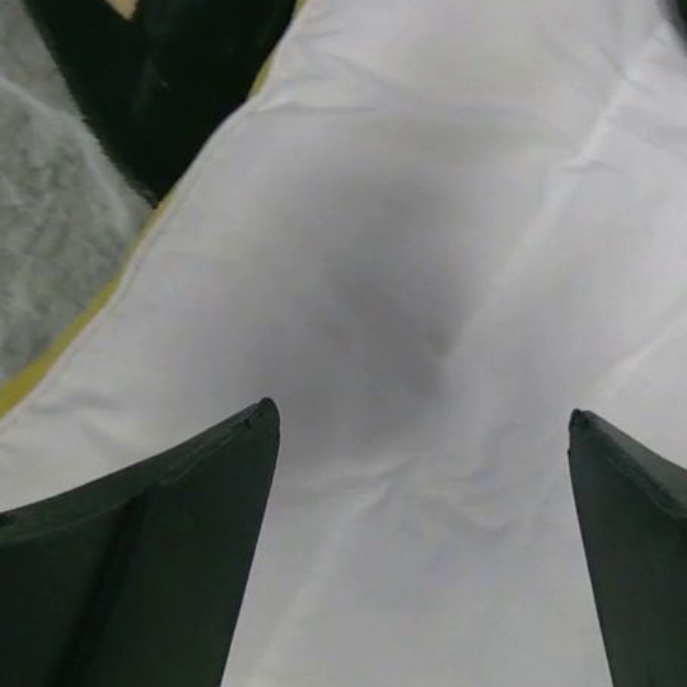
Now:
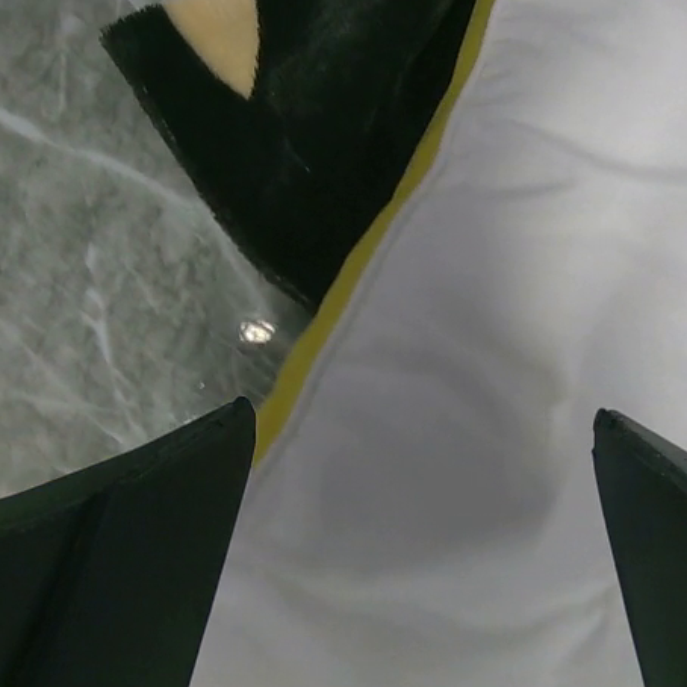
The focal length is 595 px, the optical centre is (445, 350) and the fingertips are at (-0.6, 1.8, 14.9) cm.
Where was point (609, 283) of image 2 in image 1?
[414, 201]
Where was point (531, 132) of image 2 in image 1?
[350, 66]
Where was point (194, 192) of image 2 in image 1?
[64, 103]
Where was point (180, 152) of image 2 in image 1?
[62, 64]
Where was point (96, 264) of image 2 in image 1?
out of view
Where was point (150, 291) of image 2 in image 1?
[14, 190]
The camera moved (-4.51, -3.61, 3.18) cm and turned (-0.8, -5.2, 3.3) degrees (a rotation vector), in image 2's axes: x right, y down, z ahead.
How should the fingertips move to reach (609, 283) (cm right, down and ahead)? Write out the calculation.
Same point in image 1: (414, 201)
Lens distortion: small
Corrected for the turn = (414, 201) rotated by (0.8, 5.2, -3.3) degrees = (459, 193)
Parallax in x = 459 − 609 = -150 px
Pixels from centre = 459 − 445 = 14 px
Depth = (focal length × move right − pixels from centre × move ahead) ÷ parallax = (595 × (-4.51) − 14 × 3.18) ÷ (-150) = (-2683.45 − 44.52) ÷ (-150) = -2727.97 ÷ (-150) = 18.2 cm
Right of the camera = (x − centre x) × depth ÷ focal length = (609 − 445) × 18.2 ÷ 595 = 5.0 cm
Down from the camera = (y − centre y) × depth ÷ focal length = (283 − 350) × 18.2 ÷ 595 = -2.0 cm
From the fingertips = (right, down, depth) − fingertips = (5.0, -2.0, 18.2) − (-0.6, 1.8, 14.9) = (5.6, -3.8, 3.3) cm
Between the fingers? no
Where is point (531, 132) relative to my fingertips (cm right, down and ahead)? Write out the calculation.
Same point in image 1: (350, 66)
Lens distortion: small
Corrected for the turn = (350, 66) rotated by (0.8, 5.2, -3.3) degrees = (388, 63)
Parallax in x = 388 − 531 = -143 px
Pixels from centre = 388 − 445 = -57 px
Depth = (focal length × move right − pixels from centre × move ahead) ÷ parallax = (595 × (-4.51) − (-57) × 3.18) ÷ (-143) = (-2683.45 − (-181.26)) ÷ (-143) = -2502.19 ÷ (-143) = 17.5 cm
Right of the camera = (x − centre x) × depth ÷ focal length = (531 − 445) × 17.5 ÷ 595 = 2.5 cm
Down from the camera = (y − centre y) × depth ÷ focal length = (132 − 350) × 17.5 ÷ 595 = -6.4 cm
From the fingertips = (right, down, depth) − fingertips = (2.5, -6.4, 17.5) − (-0.6, 1.8, 14.9) = (3.1, -8.2, 2.6) cm
Between the fingers? no
